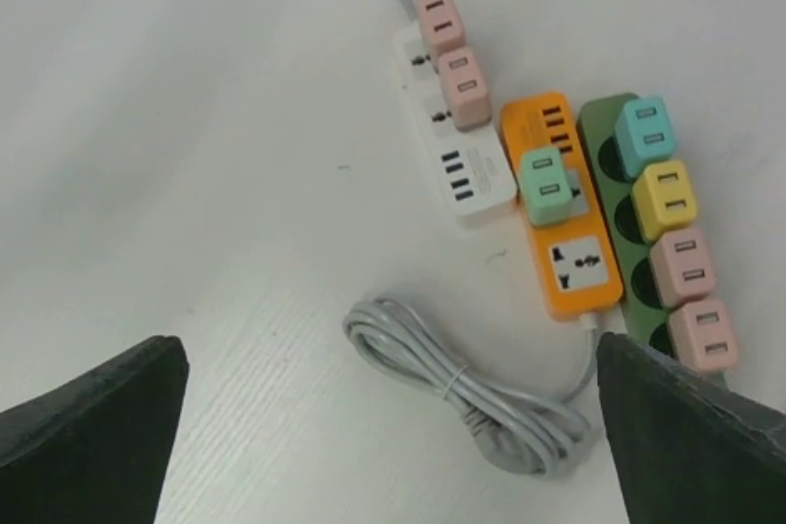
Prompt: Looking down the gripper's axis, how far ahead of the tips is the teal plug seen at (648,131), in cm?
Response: 26.7 centimetres.

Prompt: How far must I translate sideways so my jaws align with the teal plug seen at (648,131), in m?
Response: Right 0.160 metres.

